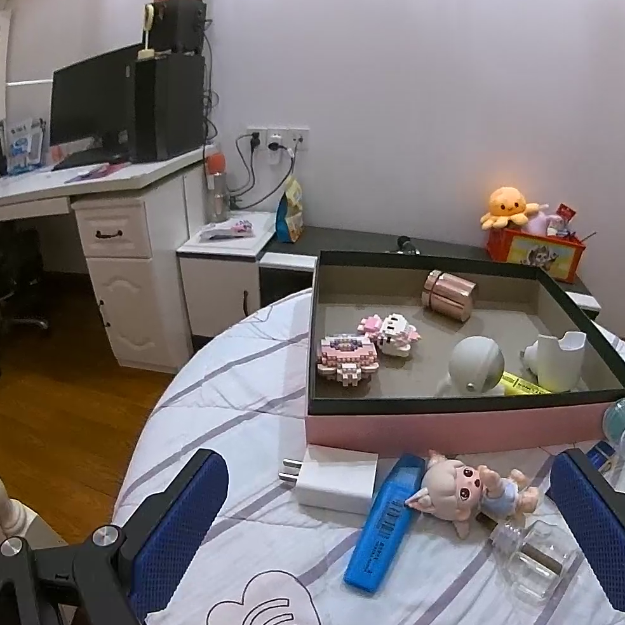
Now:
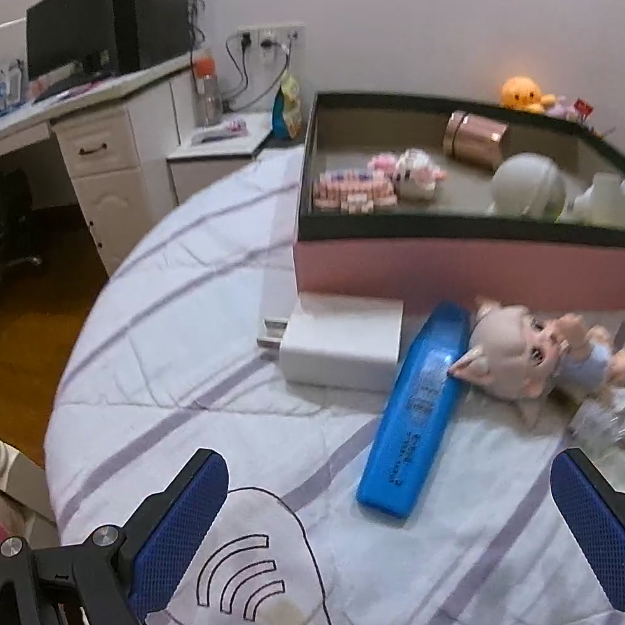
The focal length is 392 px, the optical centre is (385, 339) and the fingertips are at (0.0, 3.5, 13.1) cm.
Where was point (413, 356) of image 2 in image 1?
[383, 492]
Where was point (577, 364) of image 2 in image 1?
[493, 500]
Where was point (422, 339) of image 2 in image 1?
[390, 481]
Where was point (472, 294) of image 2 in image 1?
[427, 447]
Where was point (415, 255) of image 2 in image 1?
[388, 423]
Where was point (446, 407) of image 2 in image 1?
[403, 525]
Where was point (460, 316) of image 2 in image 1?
[417, 464]
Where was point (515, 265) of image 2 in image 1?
[461, 425]
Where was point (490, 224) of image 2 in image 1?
[441, 402]
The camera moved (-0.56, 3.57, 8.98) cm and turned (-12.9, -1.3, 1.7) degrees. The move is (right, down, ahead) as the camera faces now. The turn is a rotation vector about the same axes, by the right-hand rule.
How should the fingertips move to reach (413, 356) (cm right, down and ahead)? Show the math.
In image 1: (383, 492)
Lens distortion: too large to triangulate
Depth ≈ 16.6 cm
Right of the camera = (x - centre x) · depth / focal length = (413 - 385) · 16.6 / 392 = 1.2 cm
Down from the camera = (y - centre y) · depth / focal length = (356 - 339) · 16.6 / 392 = 0.7 cm
From the fingertips = (right, down, depth) - fingertips = (1.2, 0.7, 16.6) - (0.0, 3.5, 13.1) = (1.2, -2.8, 3.5) cm
Between the fingers? no
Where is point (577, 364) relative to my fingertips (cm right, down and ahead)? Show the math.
In image 1: (493, 500)
Lens distortion: noticeable, but triangulation still works here
Corrected for the turn = (493, 500) rotated by (12.9, 1.3, -1.7) degrees = (499, 402)
Parallax in x = 499 - 577 = -78 px
Pixels from centre = 499 - 385 = 114 px
Depth = (focal length · move right - pixels from centre · move ahead) / parallax = (392 · (-0.56) - 114 · 8.98) / (-78) = (-219.52 - 1023.72) / (-78) = -1243.24 / (-78) = 15.9 cm
Right of the camera ≈ 8.5 cm
Down from the camera ≈ 1.1 cm
From the fingertips = (right, down, depth) - fingertips = (8.5, 1.1, 15.9) - (0.0, 3.5, 13.1) = (8.5, -2.4, 2.8) cm
Between the fingers? no
